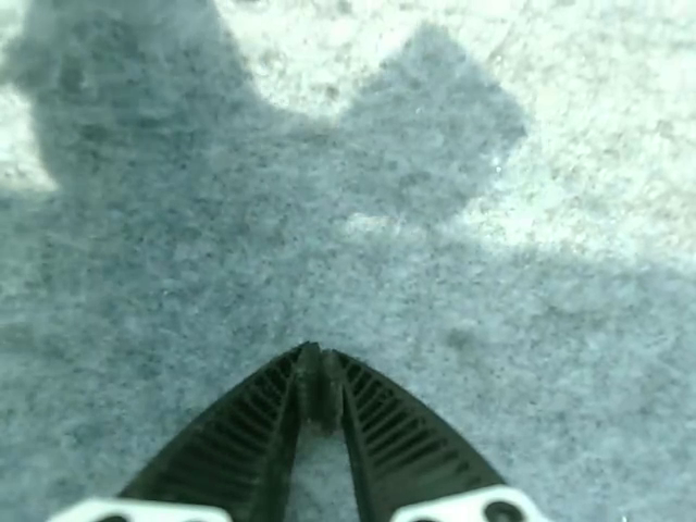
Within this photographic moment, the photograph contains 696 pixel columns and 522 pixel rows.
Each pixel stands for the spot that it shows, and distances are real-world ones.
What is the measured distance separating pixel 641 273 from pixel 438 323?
0.054m

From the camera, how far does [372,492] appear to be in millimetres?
79

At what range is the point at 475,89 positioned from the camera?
0.404 feet

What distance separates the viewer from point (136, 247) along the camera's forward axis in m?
0.122

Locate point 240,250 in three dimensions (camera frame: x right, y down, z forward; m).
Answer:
(-0.030, -0.003, 0.123)

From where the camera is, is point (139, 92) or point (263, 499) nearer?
point (263, 499)

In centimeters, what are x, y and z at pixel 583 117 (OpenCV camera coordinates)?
(5.6, -3.7, 12.5)

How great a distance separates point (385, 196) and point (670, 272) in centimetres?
7.6

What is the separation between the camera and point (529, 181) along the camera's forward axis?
12.5cm

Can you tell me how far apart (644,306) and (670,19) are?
2.90 inches

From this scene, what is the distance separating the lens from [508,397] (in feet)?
0.418

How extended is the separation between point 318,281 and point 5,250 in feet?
0.252

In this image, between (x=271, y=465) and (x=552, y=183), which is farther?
(x=552, y=183)

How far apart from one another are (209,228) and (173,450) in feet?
0.184

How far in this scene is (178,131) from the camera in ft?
0.396

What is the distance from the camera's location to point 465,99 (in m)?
0.123

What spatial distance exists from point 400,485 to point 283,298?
5.8 cm

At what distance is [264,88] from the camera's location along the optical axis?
12.1 cm

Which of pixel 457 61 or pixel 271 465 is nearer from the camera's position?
pixel 271 465

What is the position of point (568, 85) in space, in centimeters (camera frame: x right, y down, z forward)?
(5.2, -4.5, 12.4)

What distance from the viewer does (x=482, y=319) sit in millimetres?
126
